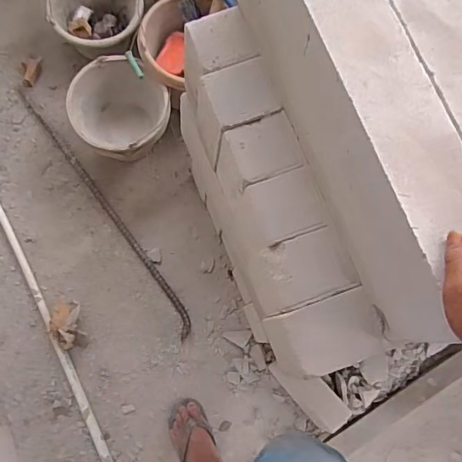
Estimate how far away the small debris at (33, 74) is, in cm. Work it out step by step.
Edge pixels: (31, 57), (31, 87)
Real span: about 8.6 cm
Apparent span = 87 - 57 = 30 px
Focal length: about 480 px
Depth = focal length * real span / apparent span = 480 * 8.6 / 30 = 137.6 cm
